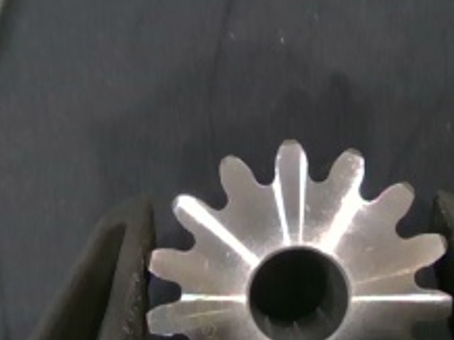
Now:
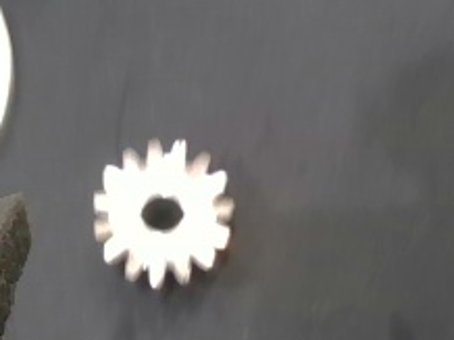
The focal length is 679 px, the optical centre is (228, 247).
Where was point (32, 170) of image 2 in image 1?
[47, 129]
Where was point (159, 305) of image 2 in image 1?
out of view
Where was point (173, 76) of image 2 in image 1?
out of view
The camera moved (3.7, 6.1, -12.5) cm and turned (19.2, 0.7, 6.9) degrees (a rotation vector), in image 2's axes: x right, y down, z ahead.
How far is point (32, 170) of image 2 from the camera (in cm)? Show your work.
Same point in image 1: (47, 129)
Lens distortion: small
With the camera's turn undone = (47, 129) rotated by (-19.2, -0.7, -6.9) degrees = (38, 382)
Shift in y = 382 - 170 = 212 px
Pixels from centre = 382 - 247 = 135 px
Depth = (focal length × move down - pixels from centre × move ahead) / shift = (679 × 6.1 - 135 × (-12.5)) / 212 = (4141.9 - (-1687.5)) / 212 = 5829.4 / 212 = 27.5 cm
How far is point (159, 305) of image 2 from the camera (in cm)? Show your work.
Same point in image 1: out of view, so can't triangulate
Estimated depth ≈ 26.3 cm
